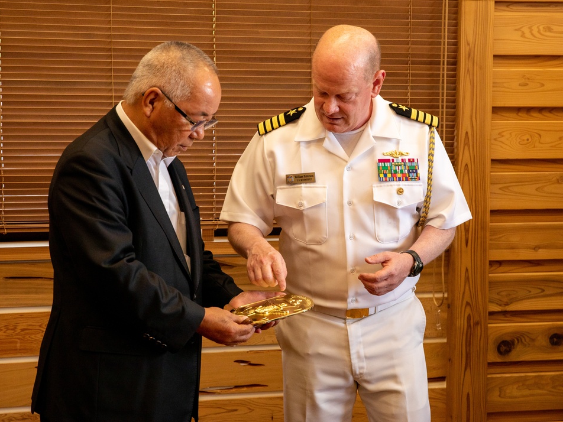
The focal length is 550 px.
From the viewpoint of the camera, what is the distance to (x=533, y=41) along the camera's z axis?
8.41 feet

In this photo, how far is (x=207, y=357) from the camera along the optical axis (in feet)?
8.42

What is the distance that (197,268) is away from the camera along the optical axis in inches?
62.8

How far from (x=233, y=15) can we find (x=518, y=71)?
134 centimetres

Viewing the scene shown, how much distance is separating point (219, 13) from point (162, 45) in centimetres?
107

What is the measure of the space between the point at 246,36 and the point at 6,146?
115 centimetres

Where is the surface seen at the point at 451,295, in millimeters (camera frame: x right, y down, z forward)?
(812, 403, 2640)

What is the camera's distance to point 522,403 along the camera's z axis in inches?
107

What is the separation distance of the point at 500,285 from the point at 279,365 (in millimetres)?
1128

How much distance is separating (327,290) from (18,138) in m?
1.53

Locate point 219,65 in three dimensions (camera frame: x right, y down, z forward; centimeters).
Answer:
(-28, -65, 247)

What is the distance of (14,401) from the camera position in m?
2.47

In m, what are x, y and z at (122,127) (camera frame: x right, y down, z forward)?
(-0.42, -0.22, 1.47)

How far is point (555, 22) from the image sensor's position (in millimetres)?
2567

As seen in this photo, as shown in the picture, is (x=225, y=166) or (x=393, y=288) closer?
(x=393, y=288)

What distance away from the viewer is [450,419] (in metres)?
2.72

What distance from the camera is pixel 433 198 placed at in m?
1.86

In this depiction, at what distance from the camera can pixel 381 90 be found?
102 inches

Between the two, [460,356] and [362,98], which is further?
[460,356]

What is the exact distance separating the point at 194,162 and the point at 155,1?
2.36ft
